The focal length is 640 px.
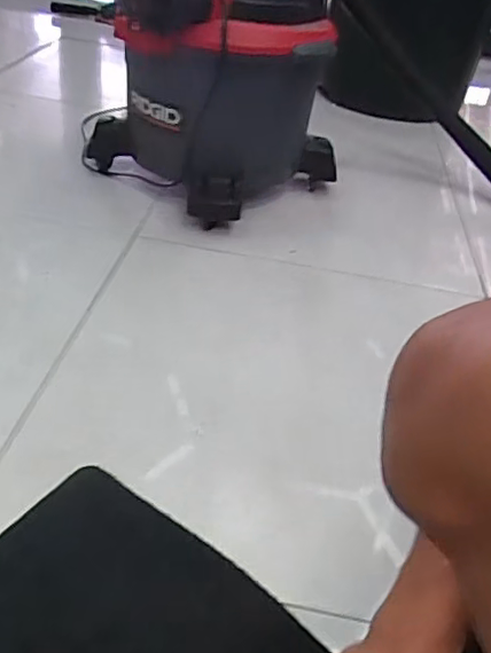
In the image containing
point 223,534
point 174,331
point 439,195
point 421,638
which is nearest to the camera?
point 421,638

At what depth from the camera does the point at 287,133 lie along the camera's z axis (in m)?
1.23

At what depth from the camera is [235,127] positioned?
3.749 feet

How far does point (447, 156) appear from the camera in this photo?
1527mm

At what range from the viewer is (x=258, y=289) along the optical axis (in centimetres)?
99.6

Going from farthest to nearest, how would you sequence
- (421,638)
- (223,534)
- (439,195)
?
(439,195), (223,534), (421,638)

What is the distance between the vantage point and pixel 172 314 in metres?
0.92

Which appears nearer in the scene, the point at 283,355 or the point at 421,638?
the point at 421,638

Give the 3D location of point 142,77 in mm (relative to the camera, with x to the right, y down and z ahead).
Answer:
(-172, -418, 1051)

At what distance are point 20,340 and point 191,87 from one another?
478 mm

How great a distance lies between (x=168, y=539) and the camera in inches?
24.38

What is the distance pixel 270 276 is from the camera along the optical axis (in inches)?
40.58

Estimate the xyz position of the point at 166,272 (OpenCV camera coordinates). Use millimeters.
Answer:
(-123, -86, 1001)

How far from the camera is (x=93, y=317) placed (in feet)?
2.87

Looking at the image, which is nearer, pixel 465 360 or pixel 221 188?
pixel 465 360

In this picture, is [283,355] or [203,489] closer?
[203,489]

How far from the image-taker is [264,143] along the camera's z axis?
122.5cm

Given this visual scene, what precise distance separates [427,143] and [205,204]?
730mm

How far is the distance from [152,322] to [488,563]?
0.68 meters

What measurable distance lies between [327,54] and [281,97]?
10.5 cm

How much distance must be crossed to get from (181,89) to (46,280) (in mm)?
374

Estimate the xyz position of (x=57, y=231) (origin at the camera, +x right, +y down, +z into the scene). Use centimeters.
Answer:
(-33.1, -16.8, 112.0)

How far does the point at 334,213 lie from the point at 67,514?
866 millimetres
